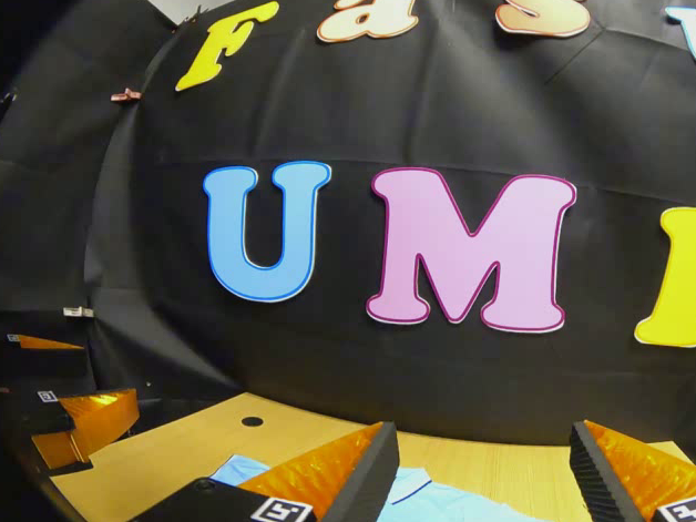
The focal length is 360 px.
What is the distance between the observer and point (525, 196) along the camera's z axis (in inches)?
20.60

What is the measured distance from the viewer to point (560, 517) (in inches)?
12.99

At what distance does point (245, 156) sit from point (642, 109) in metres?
0.787

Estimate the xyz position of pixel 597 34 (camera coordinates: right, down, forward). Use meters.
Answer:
(0.426, -0.533, 0.442)

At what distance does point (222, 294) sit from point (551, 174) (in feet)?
2.333

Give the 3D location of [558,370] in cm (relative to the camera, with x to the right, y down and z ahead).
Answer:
(36.0, 22.8, 52.4)

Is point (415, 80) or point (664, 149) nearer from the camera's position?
point (664, 149)

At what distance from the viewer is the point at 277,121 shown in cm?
69.8

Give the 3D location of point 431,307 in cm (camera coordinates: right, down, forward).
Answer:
(14.4, 9.3, 60.6)

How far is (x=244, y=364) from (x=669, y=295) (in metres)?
0.929

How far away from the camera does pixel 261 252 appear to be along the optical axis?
0.720 metres

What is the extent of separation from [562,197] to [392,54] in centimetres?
46.4

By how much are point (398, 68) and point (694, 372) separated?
90.2 cm

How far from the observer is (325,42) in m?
0.665

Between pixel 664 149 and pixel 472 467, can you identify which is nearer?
pixel 664 149

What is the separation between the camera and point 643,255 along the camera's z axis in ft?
1.451

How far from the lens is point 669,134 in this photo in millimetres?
401

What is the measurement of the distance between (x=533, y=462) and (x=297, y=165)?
0.793 meters

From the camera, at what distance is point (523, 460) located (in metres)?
0.525

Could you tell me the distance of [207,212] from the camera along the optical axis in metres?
0.747

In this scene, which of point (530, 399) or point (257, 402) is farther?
point (257, 402)
